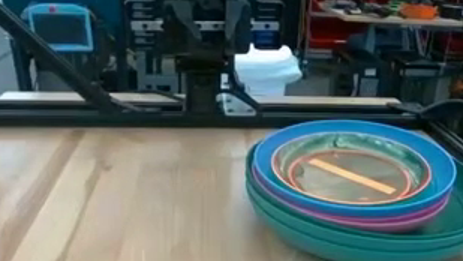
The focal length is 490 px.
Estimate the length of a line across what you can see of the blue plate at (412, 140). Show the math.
Actual span ≈ 19.4 cm
Opposite edges: (253, 157), (454, 179)
Span in the image = √((454 − 253)² + (179 − 157)²) = 202 px
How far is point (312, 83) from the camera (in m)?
3.400
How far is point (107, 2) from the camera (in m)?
2.465
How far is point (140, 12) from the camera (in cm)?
56.2
